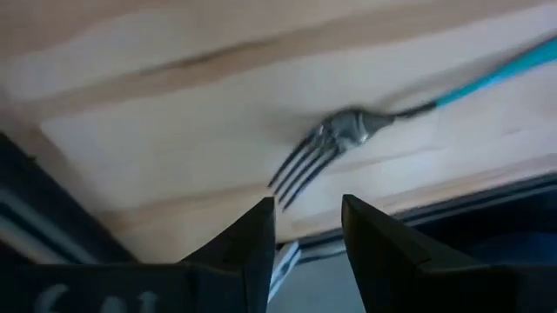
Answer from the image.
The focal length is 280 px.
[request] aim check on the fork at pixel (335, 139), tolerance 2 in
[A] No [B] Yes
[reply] B
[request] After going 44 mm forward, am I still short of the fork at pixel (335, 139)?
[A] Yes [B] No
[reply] A
